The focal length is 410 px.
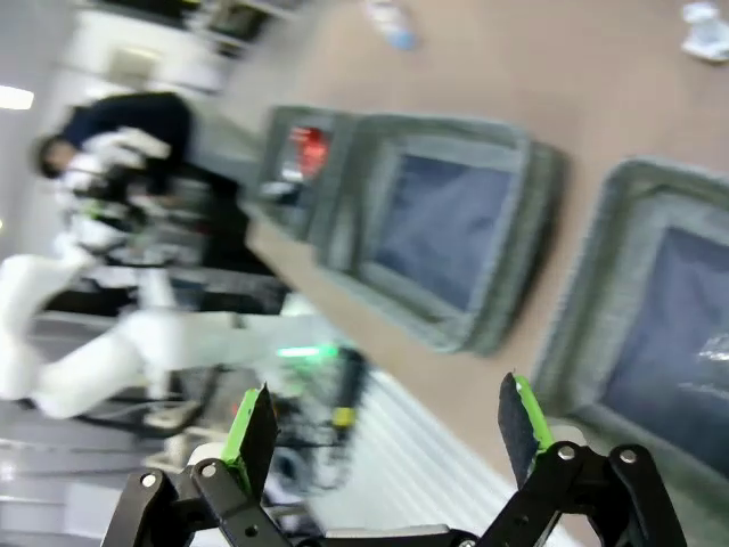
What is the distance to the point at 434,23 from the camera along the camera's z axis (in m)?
0.547

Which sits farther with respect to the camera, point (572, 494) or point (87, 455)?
point (87, 455)

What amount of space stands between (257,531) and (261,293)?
3.104m

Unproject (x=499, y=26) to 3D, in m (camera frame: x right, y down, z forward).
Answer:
(0.176, -0.330, 0.447)

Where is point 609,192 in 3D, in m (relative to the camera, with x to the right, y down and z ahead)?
(0.176, -0.065, 0.257)

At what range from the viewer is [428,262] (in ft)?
1.653

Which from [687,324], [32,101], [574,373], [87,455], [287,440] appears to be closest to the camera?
[687,324]

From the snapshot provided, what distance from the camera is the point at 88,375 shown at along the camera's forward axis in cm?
70.2

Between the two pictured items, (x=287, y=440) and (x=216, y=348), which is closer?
(x=216, y=348)

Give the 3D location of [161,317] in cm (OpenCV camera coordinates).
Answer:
(-38.6, 6.4, 73.7)

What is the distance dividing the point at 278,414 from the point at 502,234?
2.828 feet

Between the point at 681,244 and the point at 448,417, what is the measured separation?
1.012ft

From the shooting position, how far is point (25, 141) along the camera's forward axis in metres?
3.707

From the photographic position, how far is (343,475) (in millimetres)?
814

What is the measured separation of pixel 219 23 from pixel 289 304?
5.063 meters

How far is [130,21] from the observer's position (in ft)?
14.447

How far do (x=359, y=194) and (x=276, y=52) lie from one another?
414.0cm

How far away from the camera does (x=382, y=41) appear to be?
2.145 ft

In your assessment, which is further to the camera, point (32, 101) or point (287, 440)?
point (32, 101)

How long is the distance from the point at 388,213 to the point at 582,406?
14.20 inches

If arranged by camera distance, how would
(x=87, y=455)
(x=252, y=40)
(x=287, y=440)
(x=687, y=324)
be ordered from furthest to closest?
(x=252, y=40)
(x=87, y=455)
(x=287, y=440)
(x=687, y=324)

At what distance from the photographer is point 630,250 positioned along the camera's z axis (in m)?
0.299

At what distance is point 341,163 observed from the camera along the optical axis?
545 millimetres
